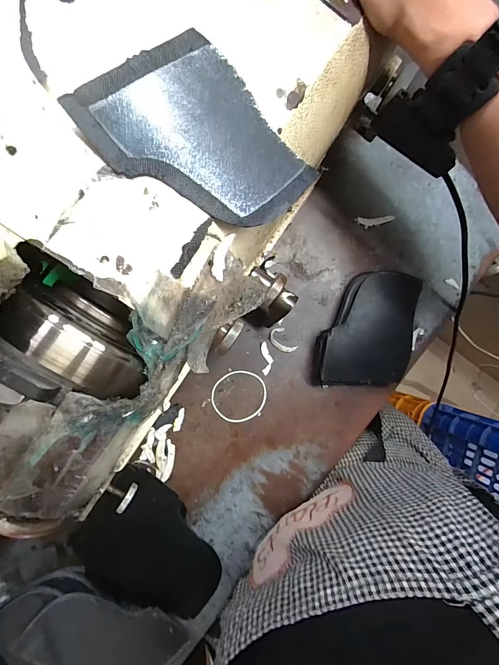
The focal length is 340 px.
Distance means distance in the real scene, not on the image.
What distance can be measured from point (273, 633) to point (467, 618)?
0.101 meters

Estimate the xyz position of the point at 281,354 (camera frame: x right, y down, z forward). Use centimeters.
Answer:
(3.3, 2.2, 34.6)

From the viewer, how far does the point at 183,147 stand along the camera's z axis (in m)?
0.191

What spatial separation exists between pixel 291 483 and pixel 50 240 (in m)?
0.304

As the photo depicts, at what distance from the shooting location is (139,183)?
0.625 ft

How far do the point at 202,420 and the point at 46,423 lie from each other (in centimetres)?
16.9

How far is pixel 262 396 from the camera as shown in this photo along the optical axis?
343mm

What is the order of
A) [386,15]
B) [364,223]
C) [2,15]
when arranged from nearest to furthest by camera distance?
[2,15] → [386,15] → [364,223]

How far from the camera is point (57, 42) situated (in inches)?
7.26

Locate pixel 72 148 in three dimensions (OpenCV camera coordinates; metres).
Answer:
(-0.097, -0.101, 0.185)

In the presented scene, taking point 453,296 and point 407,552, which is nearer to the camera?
point 407,552

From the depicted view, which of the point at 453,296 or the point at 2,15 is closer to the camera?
the point at 2,15

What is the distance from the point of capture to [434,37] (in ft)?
0.673

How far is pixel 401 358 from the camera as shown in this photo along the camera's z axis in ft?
1.128

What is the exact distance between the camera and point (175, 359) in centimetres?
22.1

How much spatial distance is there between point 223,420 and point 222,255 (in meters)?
0.189

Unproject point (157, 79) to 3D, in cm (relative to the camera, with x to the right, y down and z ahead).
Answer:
(-5.0, -13.8, 18.5)

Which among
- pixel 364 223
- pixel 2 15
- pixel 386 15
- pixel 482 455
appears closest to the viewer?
pixel 2 15

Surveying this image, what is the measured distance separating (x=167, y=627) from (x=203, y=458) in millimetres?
143

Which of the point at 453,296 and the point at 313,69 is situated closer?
the point at 313,69

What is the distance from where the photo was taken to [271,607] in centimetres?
20.8

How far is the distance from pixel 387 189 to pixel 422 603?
354mm

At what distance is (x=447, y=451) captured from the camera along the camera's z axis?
2.370 ft
